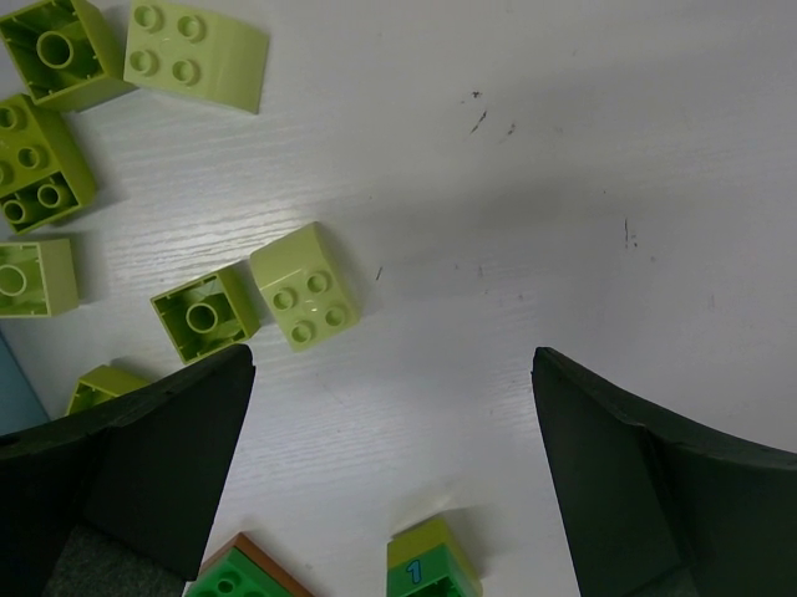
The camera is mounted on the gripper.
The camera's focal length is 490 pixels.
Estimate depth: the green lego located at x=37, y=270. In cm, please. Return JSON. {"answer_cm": 20.1}
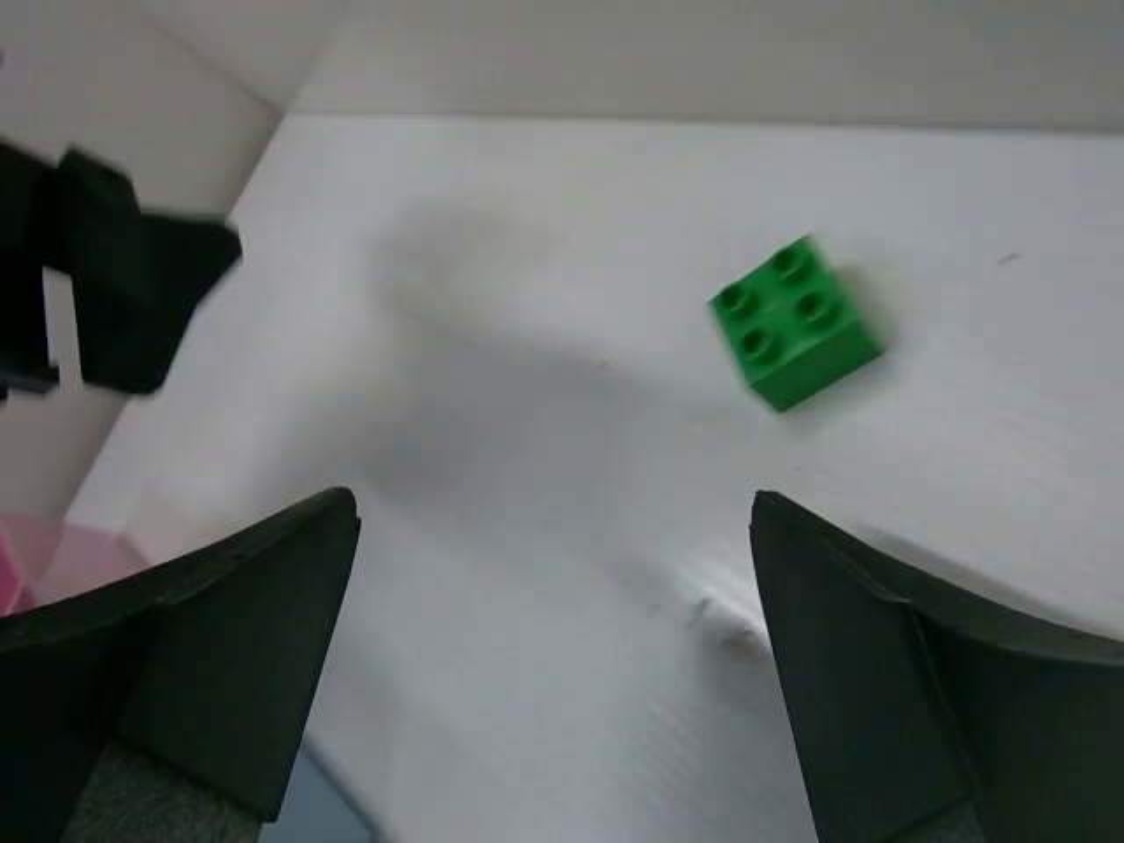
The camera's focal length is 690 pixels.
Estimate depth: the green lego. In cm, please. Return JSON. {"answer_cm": 16.9}
